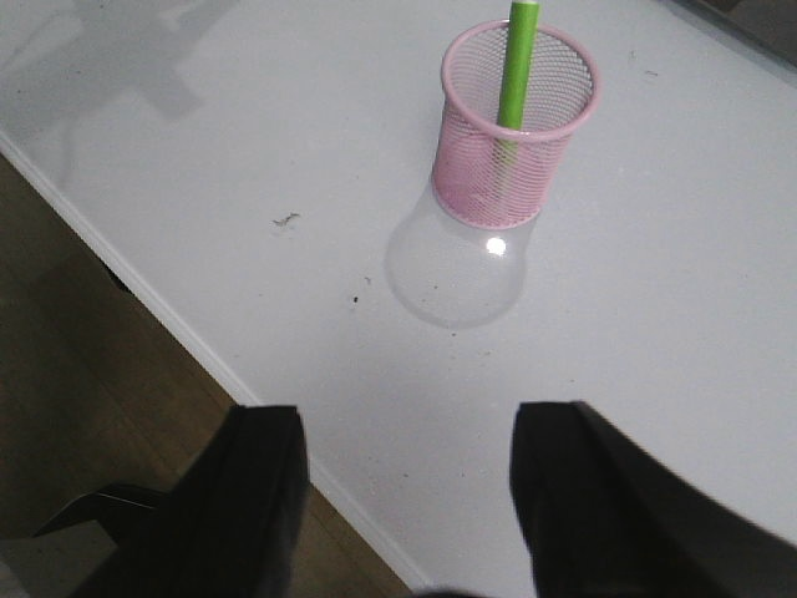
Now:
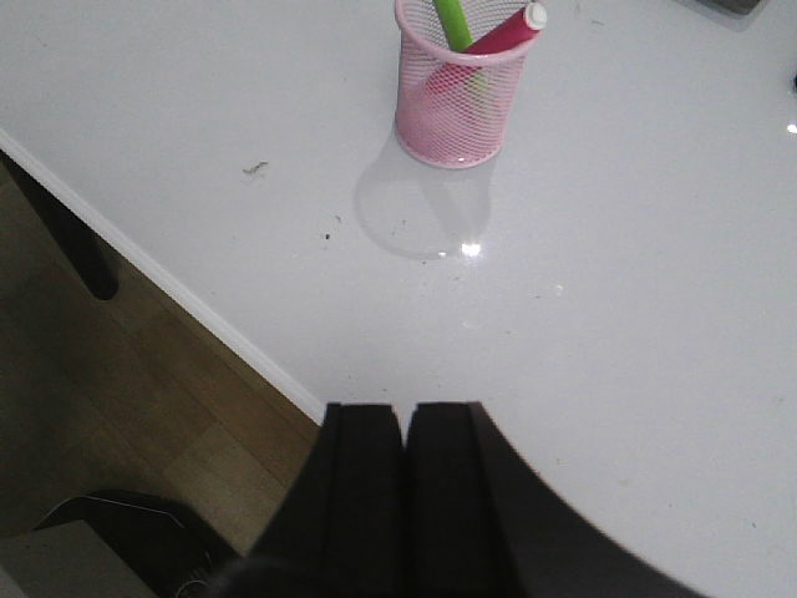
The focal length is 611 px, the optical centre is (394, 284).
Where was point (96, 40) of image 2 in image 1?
[130, 70]
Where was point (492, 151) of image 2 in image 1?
[532, 213]
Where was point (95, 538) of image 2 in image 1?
[107, 540]
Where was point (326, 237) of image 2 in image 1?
[354, 300]
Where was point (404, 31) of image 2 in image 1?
[448, 98]
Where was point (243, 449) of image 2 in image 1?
hidden
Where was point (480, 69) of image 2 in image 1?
[527, 143]
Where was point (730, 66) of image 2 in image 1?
[791, 128]
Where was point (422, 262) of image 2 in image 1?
[453, 332]
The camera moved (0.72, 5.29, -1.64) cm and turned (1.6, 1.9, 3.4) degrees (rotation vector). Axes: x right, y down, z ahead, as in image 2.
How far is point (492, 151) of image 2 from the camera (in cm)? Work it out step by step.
In image 1: (532, 213)
Lens distortion: small
Corrected for the turn = (532, 213) rotated by (-1.6, -1.9, -3.4) degrees = (507, 223)
Parallax in y = 223 - 151 = 72 px
Pixels from centre = 223 - 284 = -61 px
Depth = (focal length × move down - pixels from centre × move ahead) / parallax = (611 × 5.29 - (-61) × (-1.64)) / 72 = (3232.19 - 100.04) / 72 = 3132.15 / 72 = 43.5 cm
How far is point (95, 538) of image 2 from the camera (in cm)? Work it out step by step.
In image 1: (107, 540)
Lens distortion: small
Corrected for the turn = (107, 540) rotated by (-1.6, -1.9, -3.4) degrees = (95, 582)
Parallax in y = 582 - 538 = 44 px
Pixels from centre = 582 - 284 = 298 px
Depth = (focal length × move down - pixels from centre × move ahead) / parallax = (611 × 5.29 - 298 × (-1.64)) / 44 = (3232.19 - (-488.72)) / 44 = 3720.91 / 44 = 84.6 cm
